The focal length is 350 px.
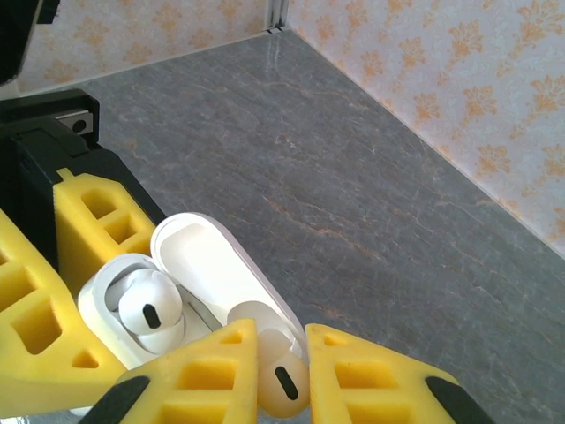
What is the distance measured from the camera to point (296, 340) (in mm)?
96

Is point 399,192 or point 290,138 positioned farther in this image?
point 290,138

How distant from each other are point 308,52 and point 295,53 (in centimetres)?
3.0

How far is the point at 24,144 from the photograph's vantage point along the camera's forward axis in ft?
0.36

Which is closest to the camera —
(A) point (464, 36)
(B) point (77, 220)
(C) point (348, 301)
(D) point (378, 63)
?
(B) point (77, 220)

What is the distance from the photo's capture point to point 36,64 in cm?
59.8

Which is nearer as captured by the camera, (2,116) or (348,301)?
(2,116)

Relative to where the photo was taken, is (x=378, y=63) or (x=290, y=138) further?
(x=378, y=63)

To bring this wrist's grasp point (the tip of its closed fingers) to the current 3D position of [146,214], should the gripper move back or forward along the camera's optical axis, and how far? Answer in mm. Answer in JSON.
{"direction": "forward", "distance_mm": 29}

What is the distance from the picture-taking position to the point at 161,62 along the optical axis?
25.37 inches

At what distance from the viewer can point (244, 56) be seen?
0.69 m

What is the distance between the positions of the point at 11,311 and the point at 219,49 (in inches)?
27.73

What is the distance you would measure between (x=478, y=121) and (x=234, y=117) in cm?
39.7

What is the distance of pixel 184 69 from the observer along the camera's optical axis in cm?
64.1

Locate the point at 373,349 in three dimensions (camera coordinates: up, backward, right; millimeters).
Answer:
(-30, -74, 19)

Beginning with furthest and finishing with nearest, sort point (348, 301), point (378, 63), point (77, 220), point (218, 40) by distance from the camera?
point (218, 40) → point (378, 63) → point (348, 301) → point (77, 220)

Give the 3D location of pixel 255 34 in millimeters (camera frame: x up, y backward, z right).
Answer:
(403, -791, -70)

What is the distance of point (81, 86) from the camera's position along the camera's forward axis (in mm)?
579

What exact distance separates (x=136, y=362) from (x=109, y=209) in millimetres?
54

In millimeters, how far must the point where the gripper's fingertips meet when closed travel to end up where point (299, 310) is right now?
323

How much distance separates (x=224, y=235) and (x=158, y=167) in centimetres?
44.2

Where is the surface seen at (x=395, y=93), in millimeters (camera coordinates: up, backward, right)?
(219, -648, 207)

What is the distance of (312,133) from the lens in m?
0.58

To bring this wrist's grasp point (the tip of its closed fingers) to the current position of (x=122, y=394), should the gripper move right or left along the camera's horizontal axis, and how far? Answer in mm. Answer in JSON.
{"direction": "left", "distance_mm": 28}

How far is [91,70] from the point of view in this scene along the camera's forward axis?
66.2 centimetres

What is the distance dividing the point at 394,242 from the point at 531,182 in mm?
243

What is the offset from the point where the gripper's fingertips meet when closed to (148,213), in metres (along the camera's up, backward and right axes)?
(0.034, -0.029, -0.049)
